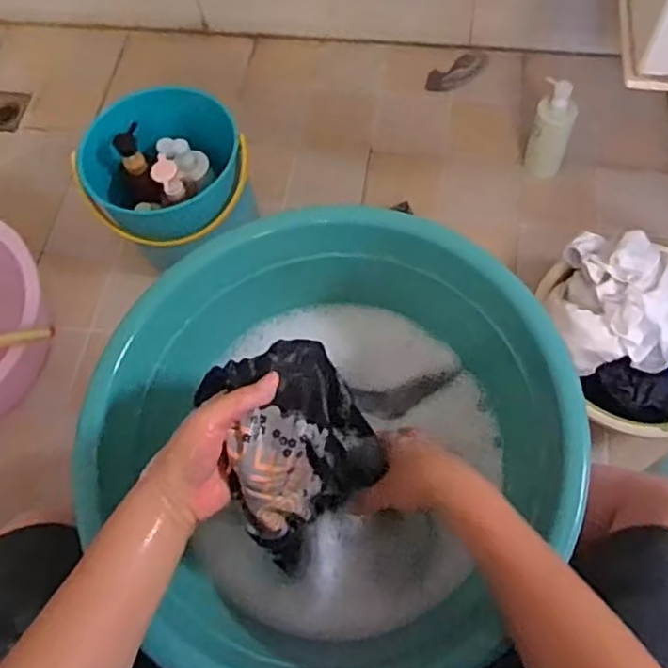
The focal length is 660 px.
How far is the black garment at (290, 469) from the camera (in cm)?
54.1
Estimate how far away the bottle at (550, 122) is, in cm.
122.1
